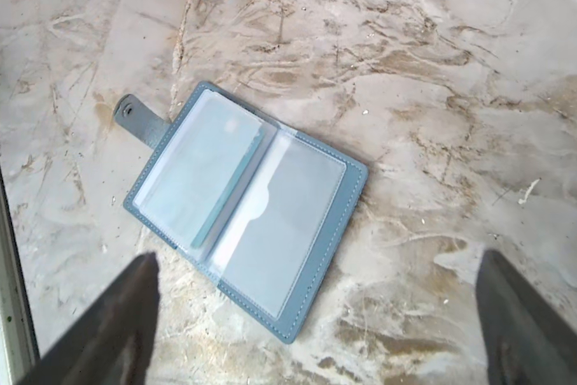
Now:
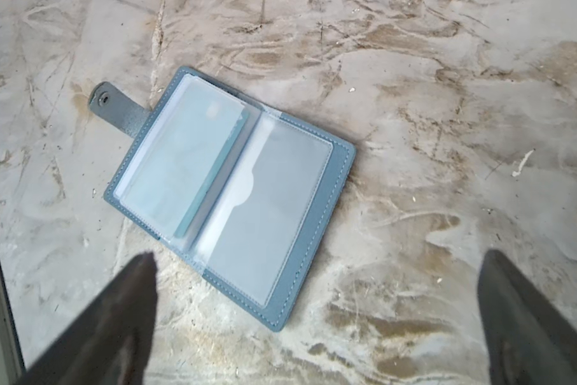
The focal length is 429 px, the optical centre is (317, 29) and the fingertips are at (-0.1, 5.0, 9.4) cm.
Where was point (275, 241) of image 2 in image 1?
[288, 255]
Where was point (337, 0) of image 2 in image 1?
[353, 25]
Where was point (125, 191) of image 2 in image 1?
[144, 200]
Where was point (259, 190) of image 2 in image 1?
[274, 205]
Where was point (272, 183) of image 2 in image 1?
[286, 199]
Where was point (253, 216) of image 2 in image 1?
[267, 230]
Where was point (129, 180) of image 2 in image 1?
[148, 189]
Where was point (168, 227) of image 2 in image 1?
[186, 238]
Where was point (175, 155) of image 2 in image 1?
[193, 167]
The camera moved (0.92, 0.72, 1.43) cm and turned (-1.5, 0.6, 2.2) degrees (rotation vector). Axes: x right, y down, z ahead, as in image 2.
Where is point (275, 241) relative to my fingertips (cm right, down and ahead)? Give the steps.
In image 1: (288, 255)
Lens distortion: small
With the camera's turn undone = (288, 255) rotated by (1.5, -0.6, -2.2) degrees = (292, 242)
Parallax in x = 292 - 275 = 17 px
Pixels from centre = 292 - 317 = -25 px
Depth = (focal length · move right - pixels from centre · move ahead) / parallax = (429 · 0.92 - (-25) · 1.43) / 17 = (394.68 - (-35.75)) / 17 = 430.43 / 17 = 25.3 cm
Right of the camera ≈ -2.5 cm
Down from the camera ≈ 11.7 cm
From the fingertips = (right, down, depth) - fingertips = (-2.5, 11.7, 25.3) - (-0.1, 5.0, 9.4) = (-2.4, 6.7, 15.9) cm
Between the fingers? no
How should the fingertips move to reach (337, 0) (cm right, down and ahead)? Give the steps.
In image 1: (353, 25)
Lens distortion: small, but non-square pixels can throw off triangulation
Depth ≈ 32.8 cm
Right of the camera ≈ 1.5 cm
Down from the camera ≈ -2.0 cm
From the fingertips = (right, down, depth) - fingertips = (1.5, -2.0, 32.8) - (-0.1, 5.0, 9.4) = (1.6, -7.0, 23.4) cm
Between the fingers? no
